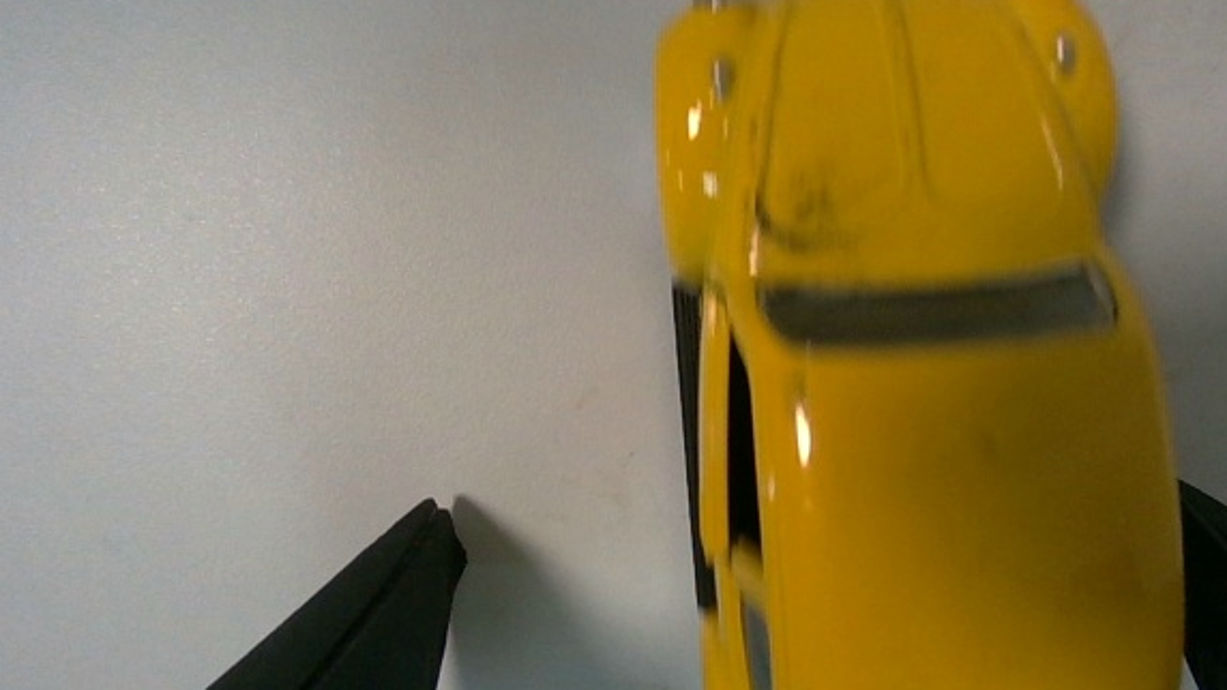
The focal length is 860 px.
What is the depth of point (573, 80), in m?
0.10
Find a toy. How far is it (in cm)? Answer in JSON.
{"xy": [921, 423], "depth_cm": 6.8}
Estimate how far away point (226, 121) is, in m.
0.10
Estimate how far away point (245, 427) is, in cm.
10.4
